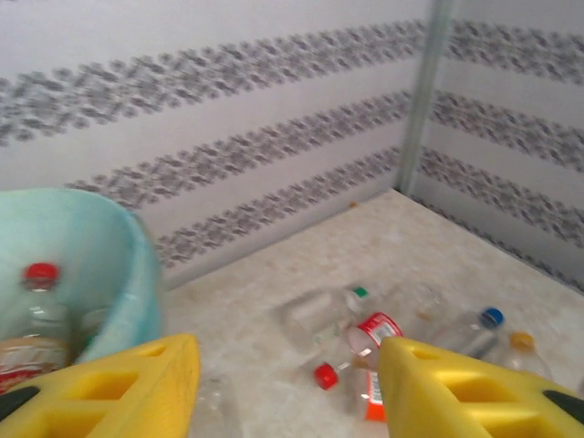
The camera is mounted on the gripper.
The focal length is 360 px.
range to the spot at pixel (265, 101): 578 mm
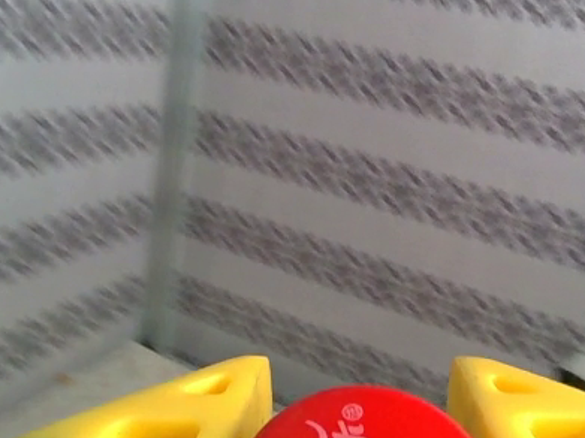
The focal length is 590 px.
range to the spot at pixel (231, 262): 914 mm
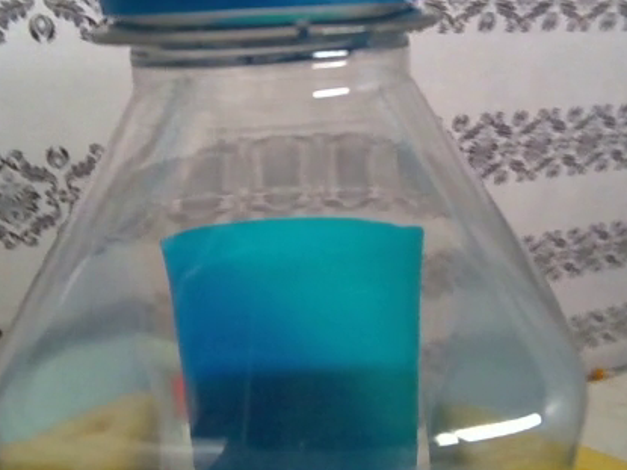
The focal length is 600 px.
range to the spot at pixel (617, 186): 597 mm
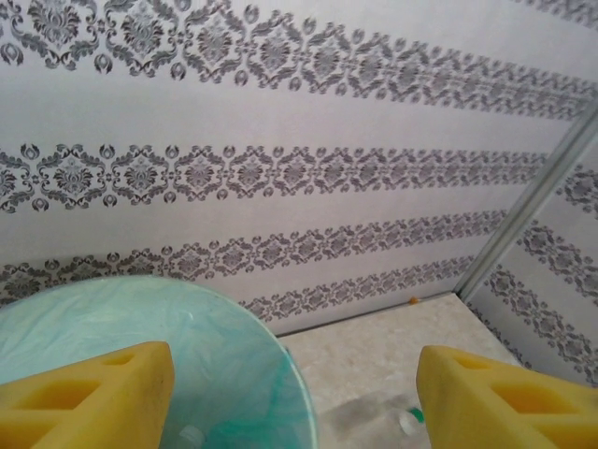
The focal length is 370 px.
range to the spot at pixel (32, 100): 288 mm
